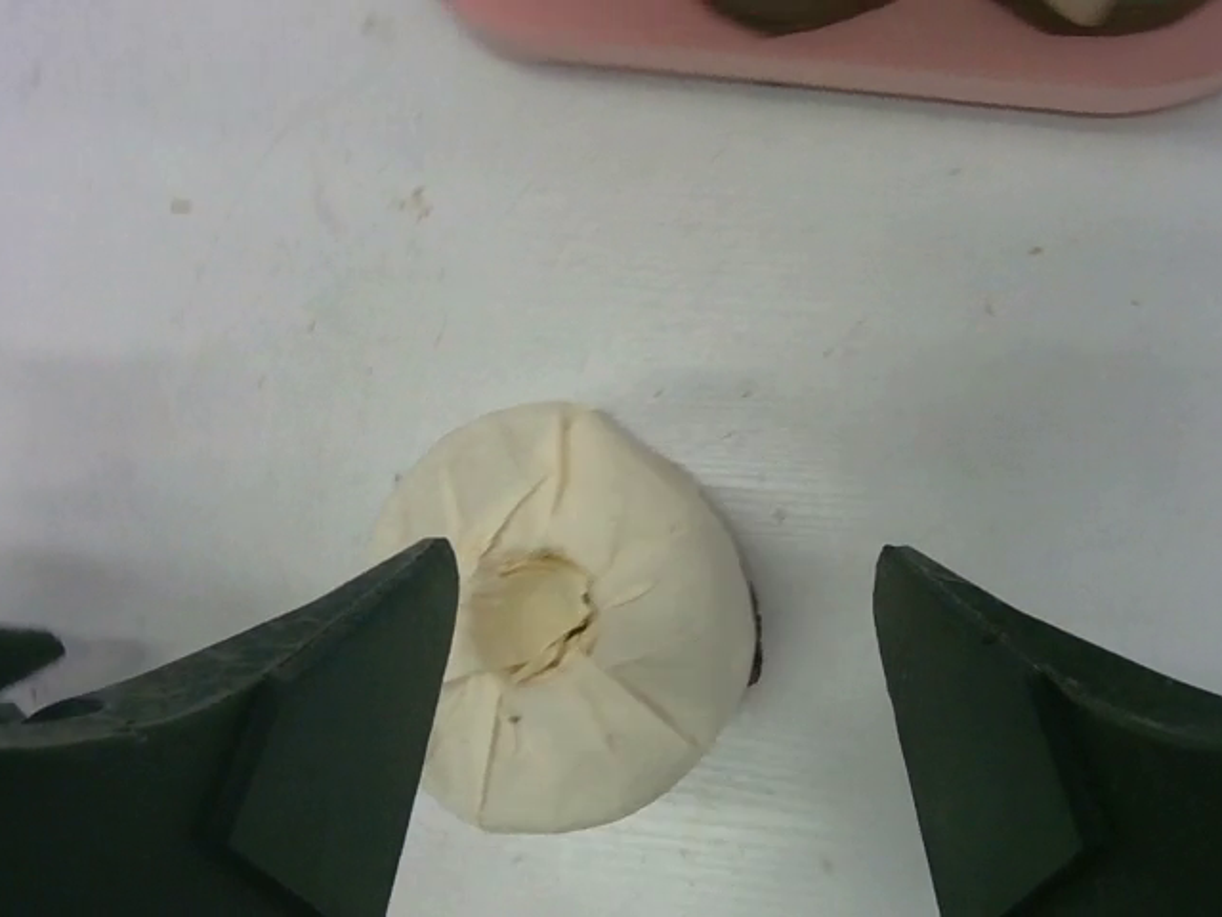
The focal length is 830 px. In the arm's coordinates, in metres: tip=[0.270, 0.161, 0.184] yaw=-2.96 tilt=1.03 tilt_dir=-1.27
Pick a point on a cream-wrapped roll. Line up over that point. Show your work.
Cream-wrapped roll: pixel (604, 648)
Where the gripper would land: (721, 567)
Error right in the image ≈ -0.030 m
Error up in the image ≈ -0.022 m
Image right, in the arm's axes = (cos(yaw), sin(yaw)) = (cos(-2.96), sin(-2.96)) = (-0.984, -0.181)
Image up, in the arm's axes = (-sin(yaw), cos(yaw)) = (0.181, -0.984)
Move = error right * image right + error up * image up = -0.030 * (-0.984, -0.181) + (-0.022) * (0.181, -0.984) = (0.026, 0.027) m
Goal = tip + move = (0.270, 0.161) + (0.026, 0.027) = (0.296, 0.188) m
Distance to move = sqrt(0.026^2 + 0.027^2) = 0.037 m
Lined up already (within 0.02 m)? 0.037 >= 0.02, so no
